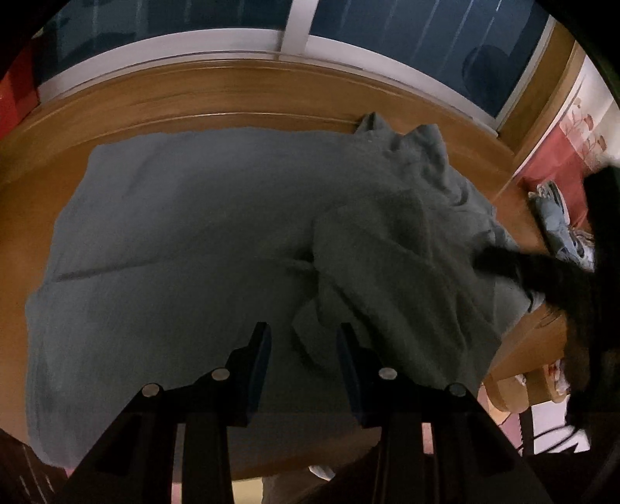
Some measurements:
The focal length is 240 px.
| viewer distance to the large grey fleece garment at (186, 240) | 17.2cm |
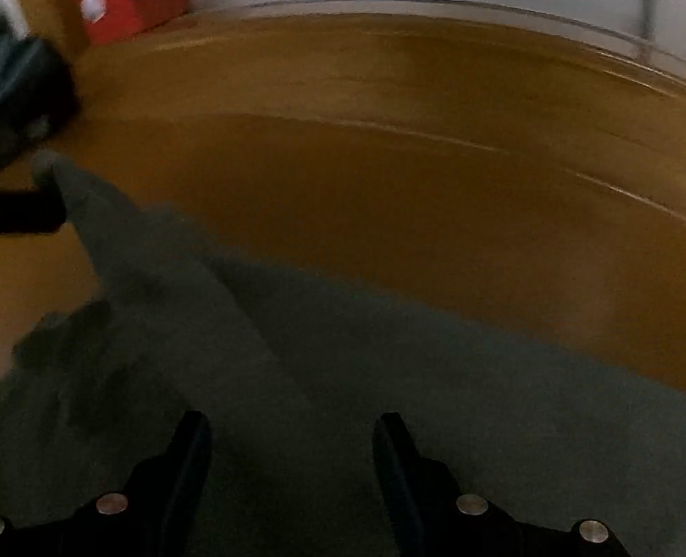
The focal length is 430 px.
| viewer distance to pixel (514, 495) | 12.8cm |
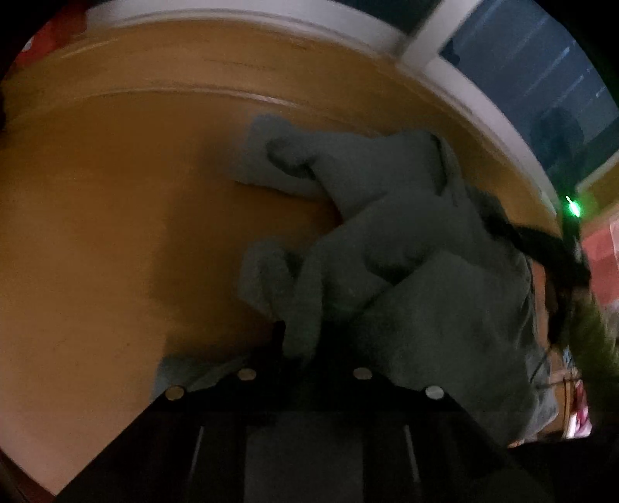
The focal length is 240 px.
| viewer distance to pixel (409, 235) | 14.7cm |
